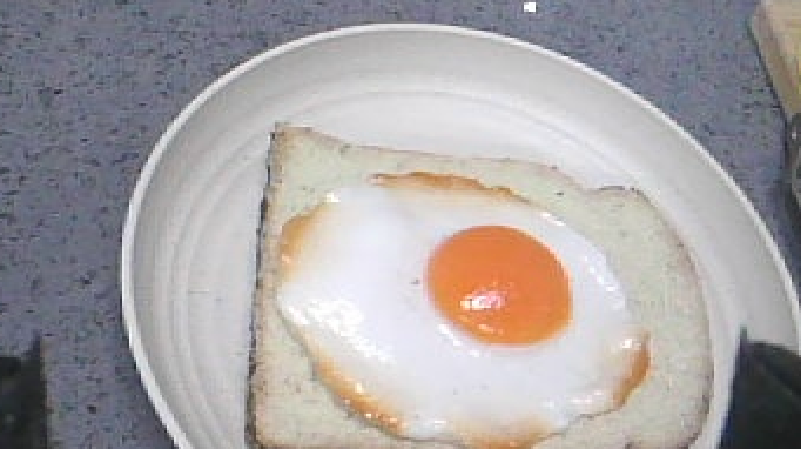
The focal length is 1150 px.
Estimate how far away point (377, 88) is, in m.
0.383
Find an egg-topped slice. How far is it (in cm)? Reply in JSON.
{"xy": [442, 302], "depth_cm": 31.7}
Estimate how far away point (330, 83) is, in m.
0.377
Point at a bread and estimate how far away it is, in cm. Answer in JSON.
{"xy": [301, 429], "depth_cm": 29.5}
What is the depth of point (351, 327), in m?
0.306
